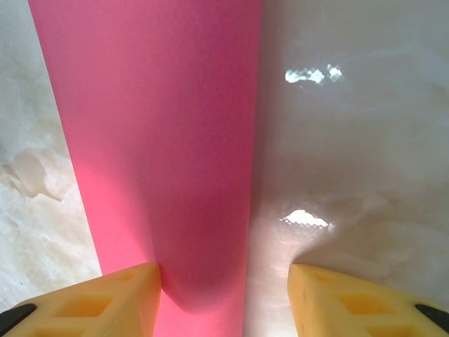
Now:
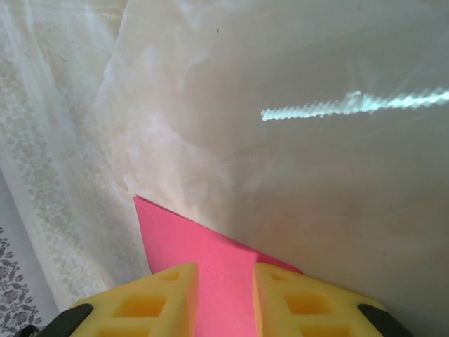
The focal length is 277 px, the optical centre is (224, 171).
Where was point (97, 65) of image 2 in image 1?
out of view
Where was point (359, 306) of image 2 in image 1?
on the gripper
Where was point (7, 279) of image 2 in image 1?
out of view
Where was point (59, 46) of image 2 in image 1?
out of view
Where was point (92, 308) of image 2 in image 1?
on the gripper
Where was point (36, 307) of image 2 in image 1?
out of view
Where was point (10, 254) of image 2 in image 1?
out of view
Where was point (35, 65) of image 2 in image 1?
out of view
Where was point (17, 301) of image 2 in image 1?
out of view
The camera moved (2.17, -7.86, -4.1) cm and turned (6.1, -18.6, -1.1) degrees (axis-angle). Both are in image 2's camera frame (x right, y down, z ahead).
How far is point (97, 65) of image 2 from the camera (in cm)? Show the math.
In image 1: out of view, so can't triangulate
Depth by eye ≈ 12.8 cm
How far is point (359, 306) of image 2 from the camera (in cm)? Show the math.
In image 1: it moves with the camera, so can't triangulate
Depth by eye ≈ 6.2 cm
